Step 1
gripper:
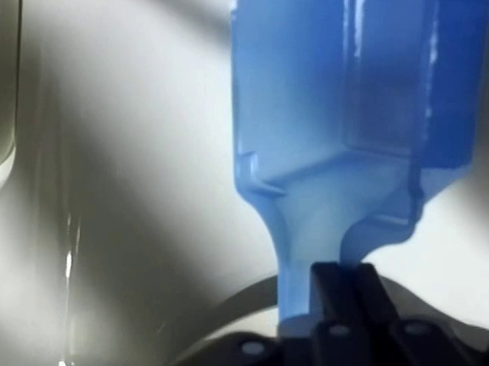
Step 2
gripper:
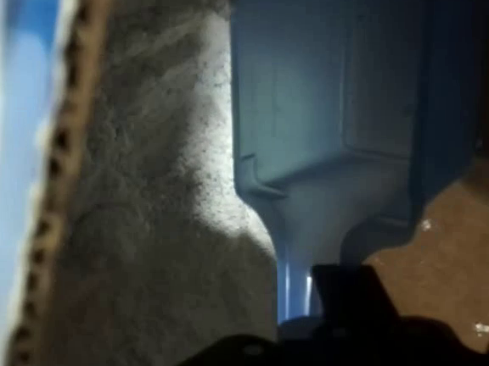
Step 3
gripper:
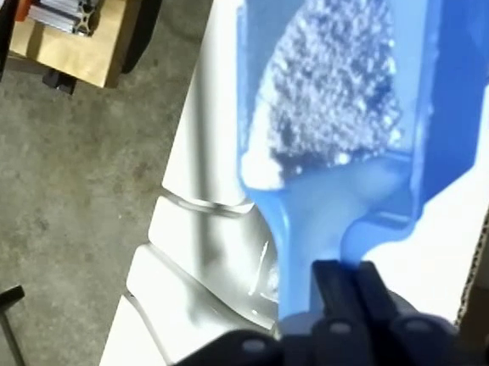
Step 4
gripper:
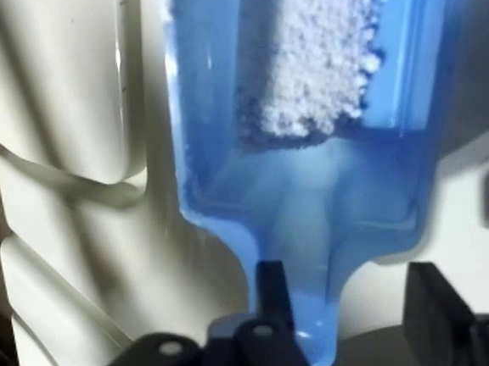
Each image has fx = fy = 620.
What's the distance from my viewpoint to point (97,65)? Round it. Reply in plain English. 23 centimeters, roughly.
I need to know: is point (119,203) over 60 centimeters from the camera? no
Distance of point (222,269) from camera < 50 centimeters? yes
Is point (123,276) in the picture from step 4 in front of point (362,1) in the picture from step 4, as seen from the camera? no
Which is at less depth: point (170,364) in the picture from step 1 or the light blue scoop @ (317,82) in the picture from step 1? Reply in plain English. The light blue scoop @ (317,82) in the picture from step 1, it seems.
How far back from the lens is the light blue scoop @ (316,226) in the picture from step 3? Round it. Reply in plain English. The camera is 17 centimeters from the light blue scoop @ (316,226) in the picture from step 3.
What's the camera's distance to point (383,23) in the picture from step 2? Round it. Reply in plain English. Somewhere near 16 centimeters.
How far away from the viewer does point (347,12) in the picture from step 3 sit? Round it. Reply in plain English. Its depth is about 17 centimeters.
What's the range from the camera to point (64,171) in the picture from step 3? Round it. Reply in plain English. Somewhere near 164 centimeters.
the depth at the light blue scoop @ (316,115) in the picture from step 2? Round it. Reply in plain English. I'd estimate 16 centimeters.
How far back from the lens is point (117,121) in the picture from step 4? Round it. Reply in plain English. 24 centimeters, roughly.
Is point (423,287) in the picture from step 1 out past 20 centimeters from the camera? yes
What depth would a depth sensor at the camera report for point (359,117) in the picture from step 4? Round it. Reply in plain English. 18 centimeters, roughly.
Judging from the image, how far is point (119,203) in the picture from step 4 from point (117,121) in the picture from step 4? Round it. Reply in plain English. 4 centimeters or so.
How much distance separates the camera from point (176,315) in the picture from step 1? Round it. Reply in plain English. About 24 centimeters from the camera.
